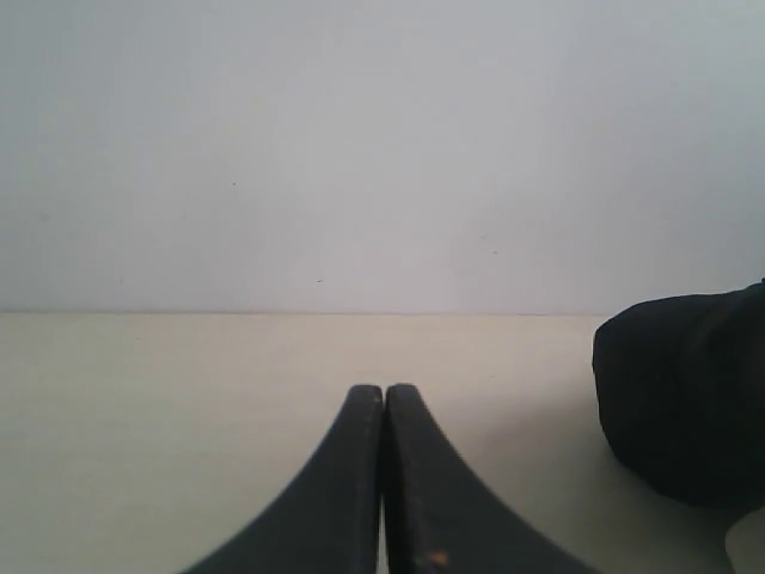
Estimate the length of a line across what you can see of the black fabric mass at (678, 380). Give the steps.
Real size ≈ 14.1 cm
Edges: (678, 297), (678, 500)
Size in the image = 500 - 297 = 203 px
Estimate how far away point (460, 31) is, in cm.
60.8
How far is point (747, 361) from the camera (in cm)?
32.7
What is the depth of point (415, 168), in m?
0.66
